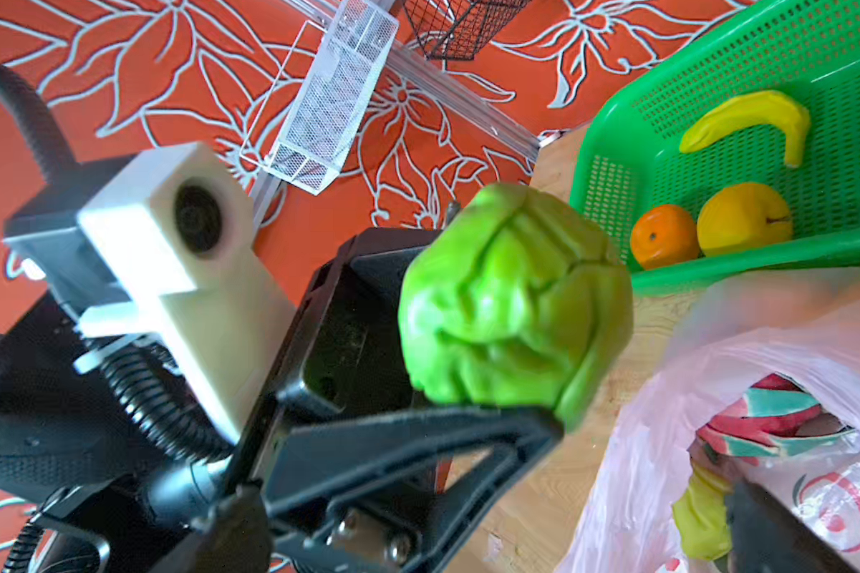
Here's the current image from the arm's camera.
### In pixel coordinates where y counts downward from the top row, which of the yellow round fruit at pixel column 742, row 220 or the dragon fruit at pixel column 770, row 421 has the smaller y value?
The yellow round fruit

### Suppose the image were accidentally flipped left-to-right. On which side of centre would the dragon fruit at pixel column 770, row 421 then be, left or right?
Left

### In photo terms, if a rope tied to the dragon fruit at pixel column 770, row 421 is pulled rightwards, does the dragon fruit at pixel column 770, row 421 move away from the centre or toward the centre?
Away from the centre

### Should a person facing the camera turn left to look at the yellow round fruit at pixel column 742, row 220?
Yes

